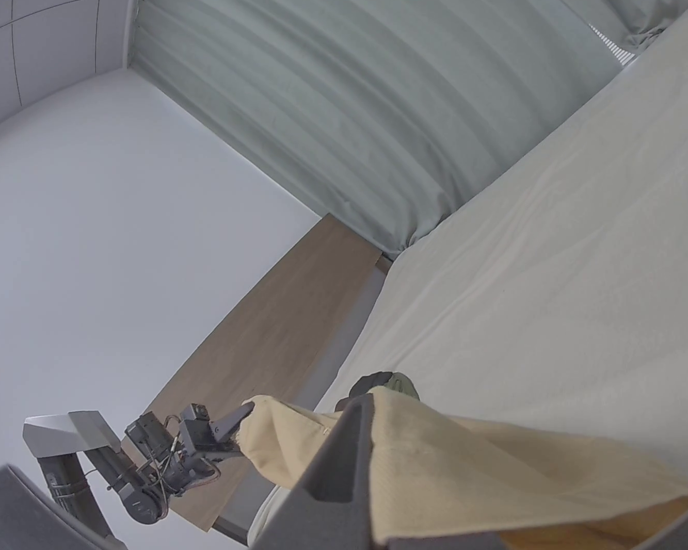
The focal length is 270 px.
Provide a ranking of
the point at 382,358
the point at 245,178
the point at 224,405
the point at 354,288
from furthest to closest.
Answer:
the point at 245,178 → the point at 354,288 → the point at 224,405 → the point at 382,358

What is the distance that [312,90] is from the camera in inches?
43.06

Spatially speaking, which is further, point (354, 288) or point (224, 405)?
point (354, 288)

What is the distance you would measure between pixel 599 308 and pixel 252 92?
64.37 inches

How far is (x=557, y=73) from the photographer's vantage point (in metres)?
0.603

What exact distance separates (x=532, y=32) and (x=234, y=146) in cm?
159.8

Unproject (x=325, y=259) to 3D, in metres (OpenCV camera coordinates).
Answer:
(-0.092, -0.076, 1.345)

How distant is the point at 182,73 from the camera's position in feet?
4.186

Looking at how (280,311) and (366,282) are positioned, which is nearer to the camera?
(280,311)

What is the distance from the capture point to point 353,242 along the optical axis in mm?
1472

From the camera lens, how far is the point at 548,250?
429 mm

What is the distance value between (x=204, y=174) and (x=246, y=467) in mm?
1401

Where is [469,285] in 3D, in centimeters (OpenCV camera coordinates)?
(31.3, 2.9, 62.6)

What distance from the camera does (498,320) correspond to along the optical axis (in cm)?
45.1

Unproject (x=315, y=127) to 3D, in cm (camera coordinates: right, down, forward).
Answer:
(-15.3, -72.2, 121.2)

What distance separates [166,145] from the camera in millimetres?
1325

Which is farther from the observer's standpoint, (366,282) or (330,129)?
(366,282)

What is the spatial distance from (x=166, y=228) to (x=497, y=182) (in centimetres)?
148.2

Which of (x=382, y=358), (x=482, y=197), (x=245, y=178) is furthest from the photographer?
(x=245, y=178)

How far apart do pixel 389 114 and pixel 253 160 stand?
0.874 m

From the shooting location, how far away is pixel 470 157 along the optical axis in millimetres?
985

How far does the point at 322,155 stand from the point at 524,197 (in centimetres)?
100.4

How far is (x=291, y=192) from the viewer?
1530 mm
